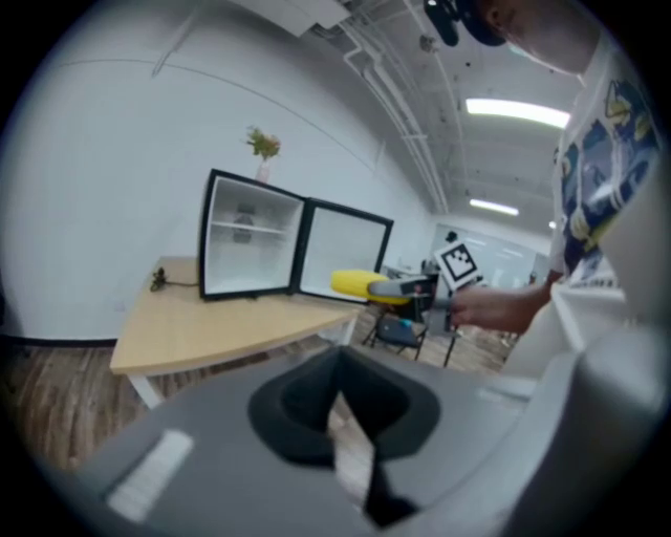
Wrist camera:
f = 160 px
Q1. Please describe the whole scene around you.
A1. I'm in a white-walled room with a wood-look floor and long ceiling lights, facing a light wooden table with an open, black-edged mini fridge on it. A pink vase with flowers or leaves sits on top of the fridge. To the right, a person in a patterned white shirt and a dark cap holds a device with a black-and-white square marker, with a yellow object at its tip.

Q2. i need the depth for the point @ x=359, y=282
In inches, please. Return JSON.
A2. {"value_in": 11}

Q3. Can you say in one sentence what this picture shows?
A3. A small fridge stands open on a wooden table while a person at the right holds a handheld device with a yellow object at its end.

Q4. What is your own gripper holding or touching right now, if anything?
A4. My own gripper doesn't appear to be holding anything.

